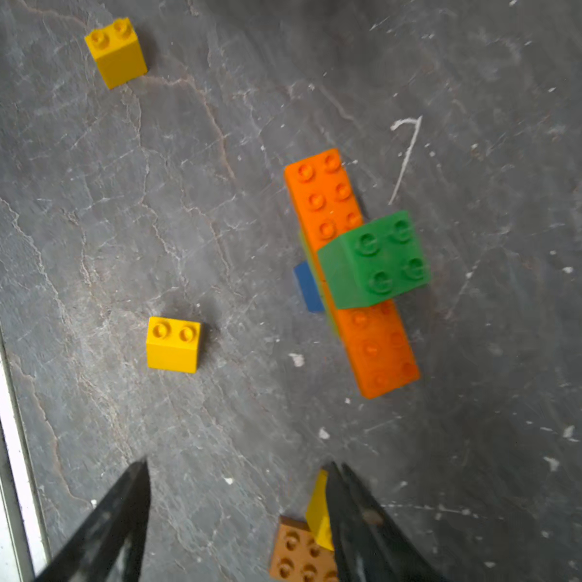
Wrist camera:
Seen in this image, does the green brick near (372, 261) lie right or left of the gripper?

Right

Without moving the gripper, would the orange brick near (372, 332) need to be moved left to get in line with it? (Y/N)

Y

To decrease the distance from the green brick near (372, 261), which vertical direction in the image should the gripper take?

Up

